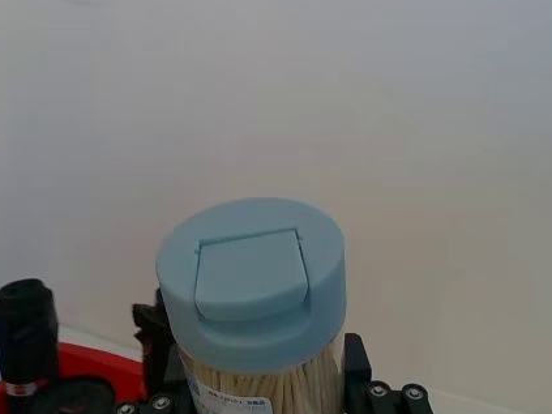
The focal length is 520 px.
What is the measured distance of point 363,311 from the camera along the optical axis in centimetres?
45.5

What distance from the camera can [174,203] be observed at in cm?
48.7

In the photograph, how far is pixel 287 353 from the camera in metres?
0.118

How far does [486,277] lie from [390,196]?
97 millimetres

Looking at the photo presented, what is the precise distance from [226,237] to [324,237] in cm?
2.5

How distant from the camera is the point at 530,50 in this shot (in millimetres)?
348

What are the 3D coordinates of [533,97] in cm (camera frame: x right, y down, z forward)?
(17.6, -7.5, 35.6)

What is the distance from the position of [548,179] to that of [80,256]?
44.9 cm

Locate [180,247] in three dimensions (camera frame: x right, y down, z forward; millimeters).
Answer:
(-25, 10, 132)

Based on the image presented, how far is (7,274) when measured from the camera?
594 millimetres

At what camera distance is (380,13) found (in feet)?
1.222

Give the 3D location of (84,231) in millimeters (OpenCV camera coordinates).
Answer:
(-203, 26, 535)

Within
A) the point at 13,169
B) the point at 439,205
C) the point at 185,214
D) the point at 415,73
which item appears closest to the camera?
the point at 415,73

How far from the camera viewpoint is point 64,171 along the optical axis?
0.519 meters

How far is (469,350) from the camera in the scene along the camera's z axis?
0.433 meters

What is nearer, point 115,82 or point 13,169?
point 115,82

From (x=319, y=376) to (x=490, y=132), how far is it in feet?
0.974

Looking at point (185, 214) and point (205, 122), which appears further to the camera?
point (185, 214)

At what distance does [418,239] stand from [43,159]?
0.378m

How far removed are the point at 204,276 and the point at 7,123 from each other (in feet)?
1.619

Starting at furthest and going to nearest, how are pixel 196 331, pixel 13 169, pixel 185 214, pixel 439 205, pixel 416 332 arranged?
pixel 13 169, pixel 185 214, pixel 416 332, pixel 439 205, pixel 196 331

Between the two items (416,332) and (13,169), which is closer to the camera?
(416,332)

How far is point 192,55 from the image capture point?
43.3cm
